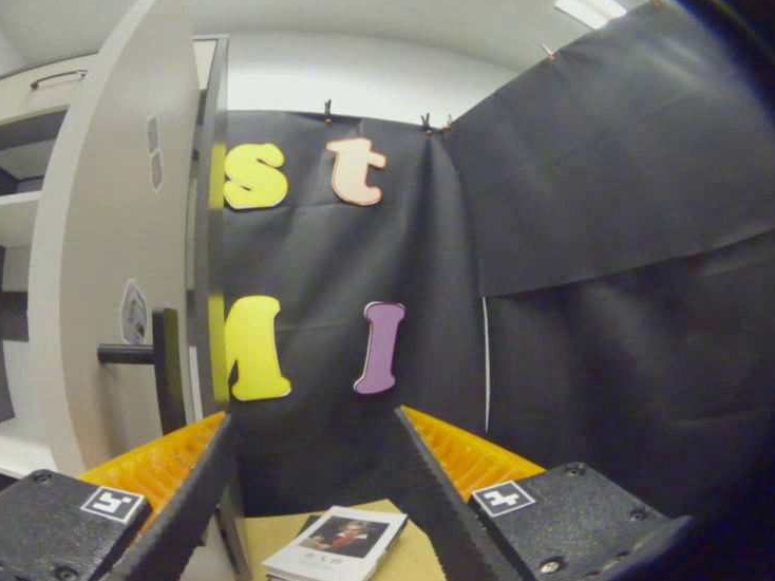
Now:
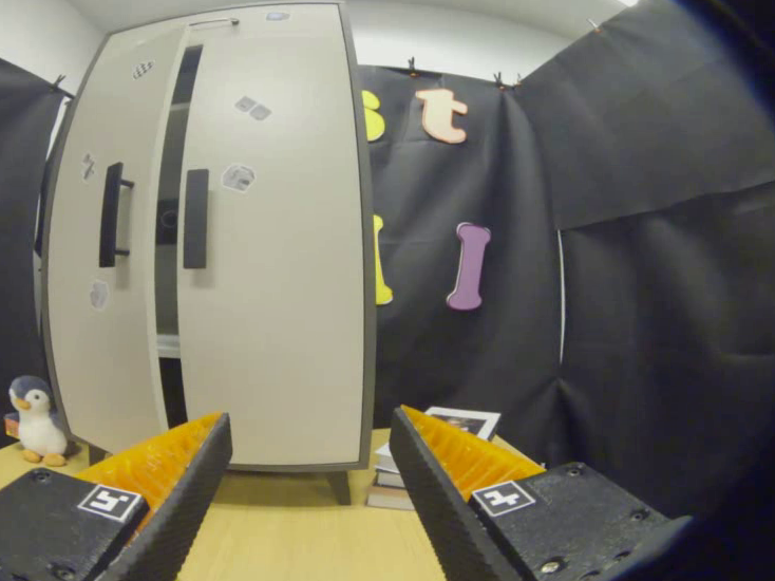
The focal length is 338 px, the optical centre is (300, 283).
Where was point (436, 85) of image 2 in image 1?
[353, 133]
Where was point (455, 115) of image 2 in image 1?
[371, 170]
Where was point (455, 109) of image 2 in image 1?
[372, 162]
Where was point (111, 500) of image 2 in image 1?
on the gripper
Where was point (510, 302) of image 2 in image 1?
[425, 384]
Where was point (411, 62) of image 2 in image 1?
[327, 106]
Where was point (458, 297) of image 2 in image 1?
[367, 382]
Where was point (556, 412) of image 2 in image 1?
hidden
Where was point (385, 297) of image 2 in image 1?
[283, 389]
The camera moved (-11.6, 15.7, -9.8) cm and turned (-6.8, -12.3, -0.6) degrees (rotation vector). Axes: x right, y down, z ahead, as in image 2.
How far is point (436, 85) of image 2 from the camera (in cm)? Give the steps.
Same point in image 1: (353, 133)
Lens distortion: too large to triangulate
Depth by eye ~ 94.8 cm
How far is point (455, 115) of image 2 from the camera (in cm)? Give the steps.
Same point in image 1: (371, 170)
Lens distortion: too large to triangulate
Depth by eye ~ 92.7 cm
